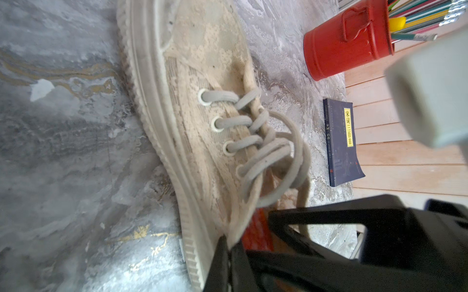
Straight-line range from the fingertips to the shoe: 89 mm.
